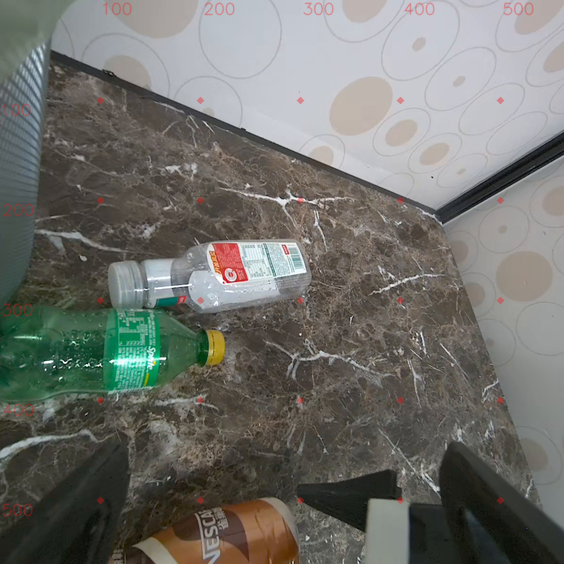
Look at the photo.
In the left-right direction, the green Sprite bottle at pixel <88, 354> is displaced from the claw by 13.3 cm left.
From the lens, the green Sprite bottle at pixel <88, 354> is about 21.6 cm away.
